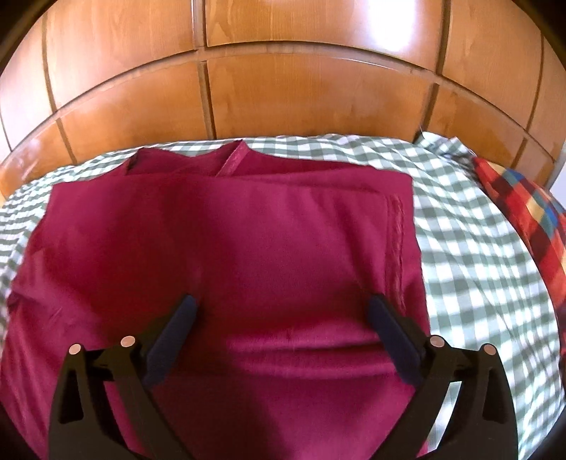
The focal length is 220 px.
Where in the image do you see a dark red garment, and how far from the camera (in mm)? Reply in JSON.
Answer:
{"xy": [247, 230], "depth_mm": 136}

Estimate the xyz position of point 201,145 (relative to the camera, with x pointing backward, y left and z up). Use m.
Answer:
(-0.265, 0.108, 0.124)

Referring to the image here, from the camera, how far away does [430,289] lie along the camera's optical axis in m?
0.139

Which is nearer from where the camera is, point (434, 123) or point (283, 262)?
point (283, 262)

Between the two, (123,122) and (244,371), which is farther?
(123,122)

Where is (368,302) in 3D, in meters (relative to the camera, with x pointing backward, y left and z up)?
(-0.113, -0.049, -0.036)

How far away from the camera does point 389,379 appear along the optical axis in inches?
3.47

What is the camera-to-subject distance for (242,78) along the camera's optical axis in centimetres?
26.8

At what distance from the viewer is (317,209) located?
14.4 centimetres

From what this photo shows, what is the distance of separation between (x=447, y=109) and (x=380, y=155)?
224 millimetres

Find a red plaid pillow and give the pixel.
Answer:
(524, 219)

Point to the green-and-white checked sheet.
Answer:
[471, 254]

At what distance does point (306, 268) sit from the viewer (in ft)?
0.410

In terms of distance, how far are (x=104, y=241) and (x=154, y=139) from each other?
30.3 centimetres

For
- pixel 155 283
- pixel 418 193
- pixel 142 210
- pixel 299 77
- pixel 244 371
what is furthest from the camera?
pixel 299 77

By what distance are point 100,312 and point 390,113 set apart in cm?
44.8

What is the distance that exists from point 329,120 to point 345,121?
0.027 m

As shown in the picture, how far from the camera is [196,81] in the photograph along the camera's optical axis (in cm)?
26.8

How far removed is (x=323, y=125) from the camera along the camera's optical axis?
330 millimetres

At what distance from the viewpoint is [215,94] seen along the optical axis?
28.8 cm
